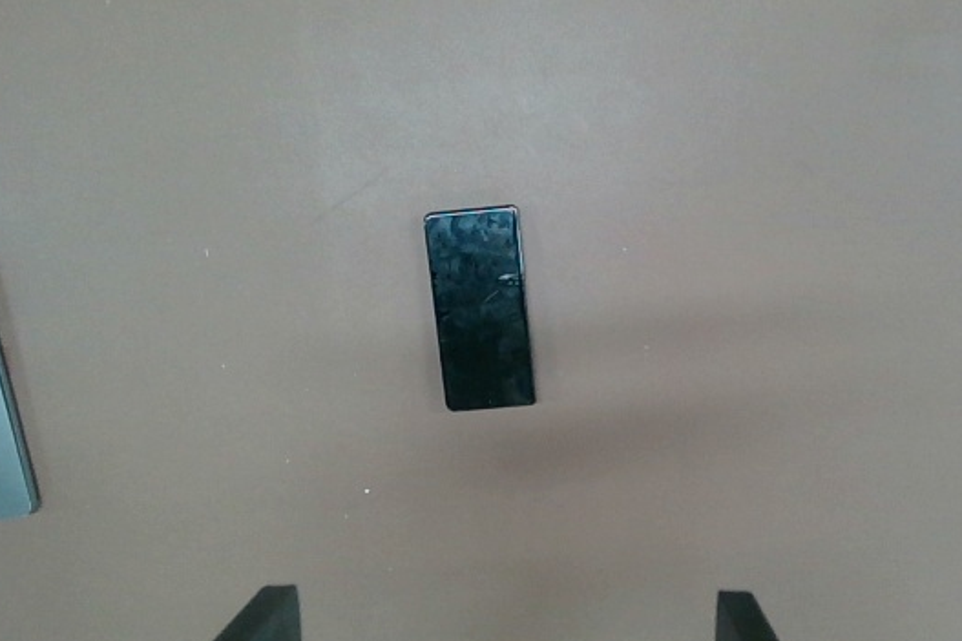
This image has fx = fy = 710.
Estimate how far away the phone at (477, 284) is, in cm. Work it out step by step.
Physical size ≈ 15.6 cm
Opposite edges: (470, 210), (491, 408)
Size in pixels = √((491 − 470)² + (408 − 210)²) = 199 px
Distance from the camera = focal length × physical size ÷ size in pixels = 710 × 15.6 ÷ 199 = 55.7 cm
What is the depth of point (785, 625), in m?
0.615
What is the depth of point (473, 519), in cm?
59.2
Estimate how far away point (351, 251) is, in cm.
54.9
